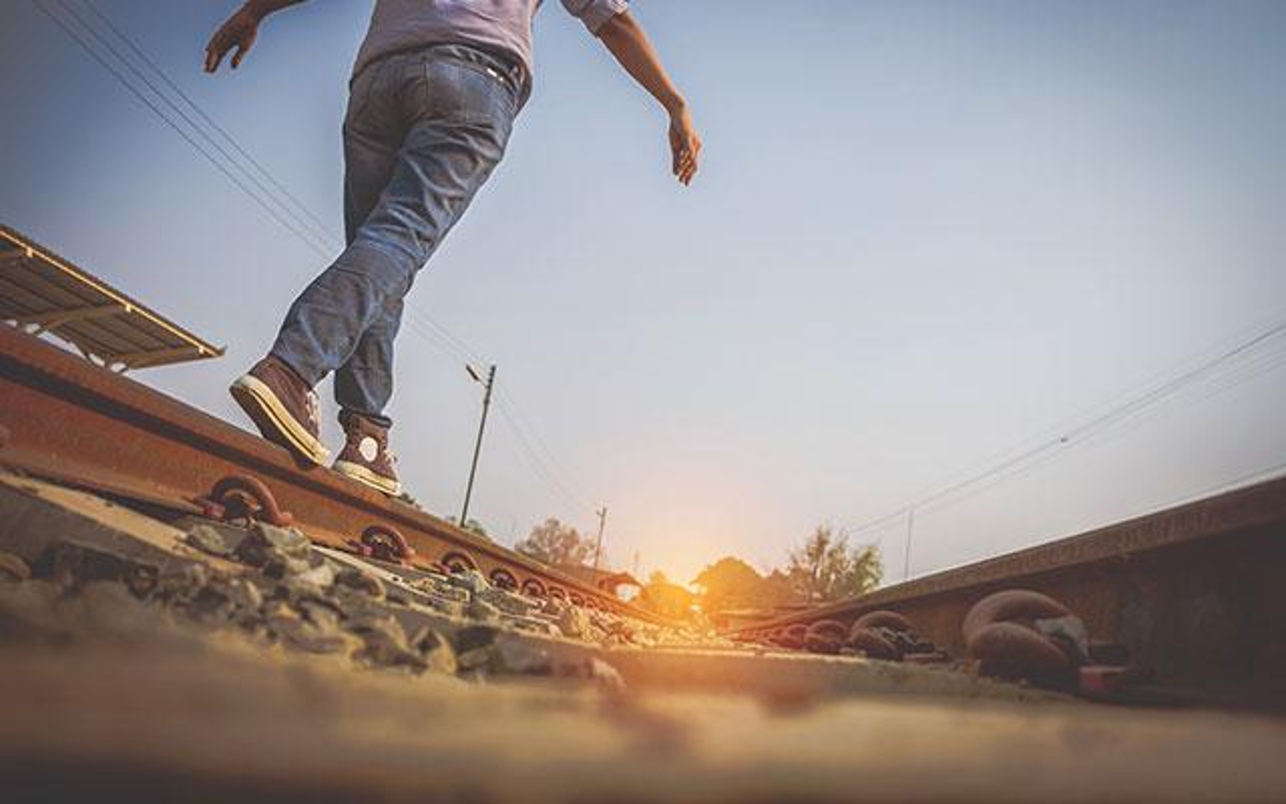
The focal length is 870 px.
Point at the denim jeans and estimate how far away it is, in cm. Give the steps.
Position in the image: (396, 210)
Endpoints: (336, 398), (461, 49)
Apparent size = √((461 - 336)² + (398 - 49)²) = 371 px
Actual size ≈ 93.0 cm
Depth = focal length × actual size / apparent size = 870 × 93.0 / 371 = 218.1 cm
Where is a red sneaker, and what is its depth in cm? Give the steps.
Position in the image: (282, 409)
Endpoints: (252, 368), (324, 463)
Apparent size = √((324 - 252)² + (463 - 368)²) = 119 px
Actual size ≈ 24.7 cm
Depth = focal length × actual size / apparent size = 870 × 24.7 / 119 = 180.6 cm
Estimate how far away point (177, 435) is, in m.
1.68
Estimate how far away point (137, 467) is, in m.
1.59
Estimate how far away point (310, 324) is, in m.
1.87
